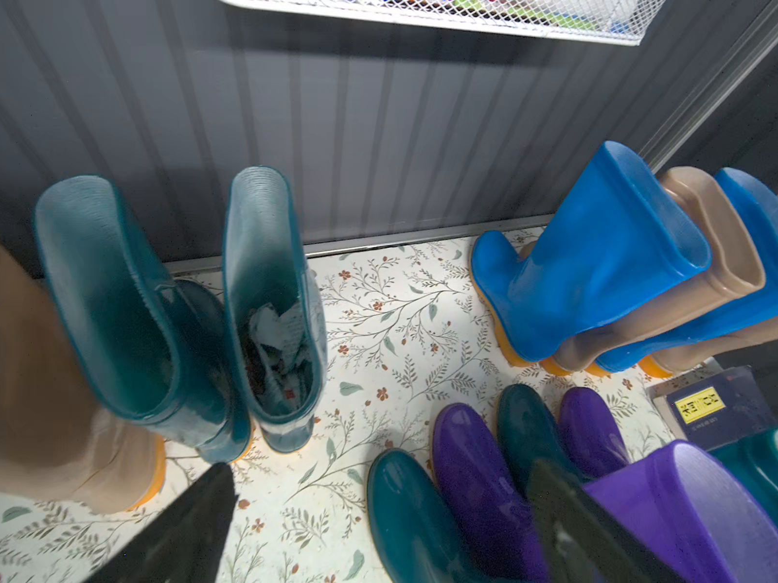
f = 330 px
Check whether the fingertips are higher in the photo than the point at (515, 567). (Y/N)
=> Y.
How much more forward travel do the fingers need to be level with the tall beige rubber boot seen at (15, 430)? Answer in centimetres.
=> About 5.2 centimetres along the axis.
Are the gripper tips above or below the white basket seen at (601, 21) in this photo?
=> In the photo, the gripper tips are below the white basket seen at (601, 21).
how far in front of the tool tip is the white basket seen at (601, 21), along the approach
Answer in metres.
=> 0.306 metres forward.
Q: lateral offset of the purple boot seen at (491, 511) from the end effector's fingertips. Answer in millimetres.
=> 113 millimetres right.
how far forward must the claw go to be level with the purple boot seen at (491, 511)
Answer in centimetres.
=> Still 13.7 centimetres.
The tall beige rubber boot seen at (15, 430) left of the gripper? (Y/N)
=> Y.
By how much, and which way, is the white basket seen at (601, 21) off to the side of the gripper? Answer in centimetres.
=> About 20.2 centimetres right.
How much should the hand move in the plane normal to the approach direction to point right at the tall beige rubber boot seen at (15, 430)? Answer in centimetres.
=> It's 17.9 centimetres left and 4.2 centimetres down.
